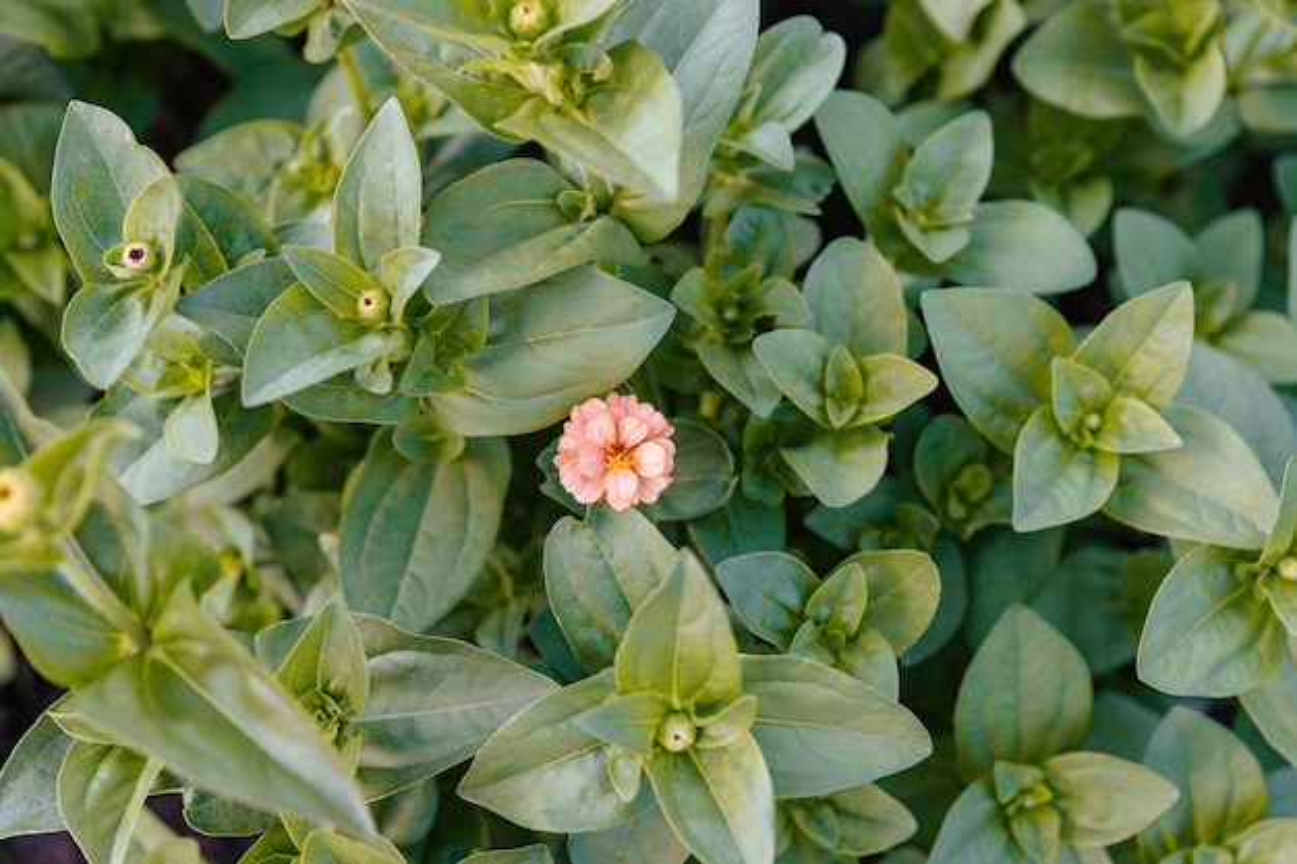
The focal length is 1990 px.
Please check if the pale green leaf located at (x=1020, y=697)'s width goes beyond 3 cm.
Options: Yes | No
Yes
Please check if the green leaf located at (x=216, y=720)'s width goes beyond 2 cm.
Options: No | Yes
Yes
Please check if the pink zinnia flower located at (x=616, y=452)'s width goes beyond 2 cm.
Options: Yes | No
Yes
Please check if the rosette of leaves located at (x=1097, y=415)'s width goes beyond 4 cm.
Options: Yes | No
Yes
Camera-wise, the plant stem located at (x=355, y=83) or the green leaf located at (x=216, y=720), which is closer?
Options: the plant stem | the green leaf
the green leaf
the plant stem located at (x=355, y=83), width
0.005 m.
